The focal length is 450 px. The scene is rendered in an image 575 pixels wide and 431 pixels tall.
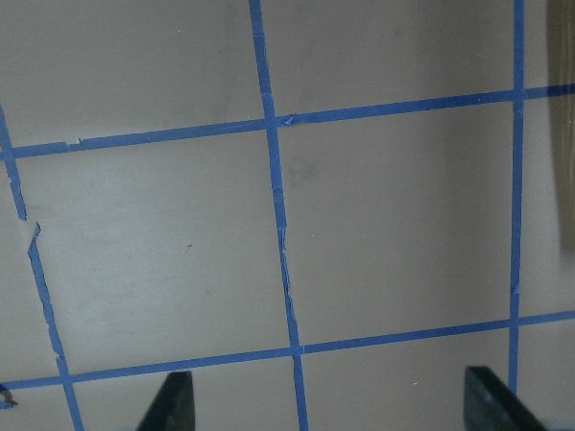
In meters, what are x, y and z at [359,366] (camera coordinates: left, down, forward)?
(-0.079, 0.166, 0.489)

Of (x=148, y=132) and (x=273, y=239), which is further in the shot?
(x=273, y=239)

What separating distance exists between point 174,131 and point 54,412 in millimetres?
333

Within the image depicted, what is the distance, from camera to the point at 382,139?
0.43 m

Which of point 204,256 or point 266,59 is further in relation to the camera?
point 204,256

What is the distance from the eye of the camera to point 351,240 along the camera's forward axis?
45.1 centimetres

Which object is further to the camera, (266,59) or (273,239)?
(273,239)

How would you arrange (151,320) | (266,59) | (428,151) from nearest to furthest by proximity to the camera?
(266,59) → (428,151) → (151,320)

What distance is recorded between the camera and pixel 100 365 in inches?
18.53

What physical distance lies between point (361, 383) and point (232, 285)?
0.605 feet

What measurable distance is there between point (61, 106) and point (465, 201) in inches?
15.50

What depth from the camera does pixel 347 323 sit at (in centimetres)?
47.5

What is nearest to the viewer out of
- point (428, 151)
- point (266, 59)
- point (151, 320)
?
point (266, 59)

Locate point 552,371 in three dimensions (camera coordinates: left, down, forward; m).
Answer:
(-0.304, 0.179, 0.505)

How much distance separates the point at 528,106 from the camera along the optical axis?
1.396 ft

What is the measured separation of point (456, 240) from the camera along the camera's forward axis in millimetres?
457

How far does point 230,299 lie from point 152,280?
0.08 meters

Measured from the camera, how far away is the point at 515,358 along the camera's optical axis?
0.50 metres

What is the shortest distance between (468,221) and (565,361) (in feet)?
0.70

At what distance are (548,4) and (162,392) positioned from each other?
457mm

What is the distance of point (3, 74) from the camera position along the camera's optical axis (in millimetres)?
395

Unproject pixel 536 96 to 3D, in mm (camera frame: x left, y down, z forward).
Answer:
(-238, -114, 424)

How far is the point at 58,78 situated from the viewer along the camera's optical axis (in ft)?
1.31
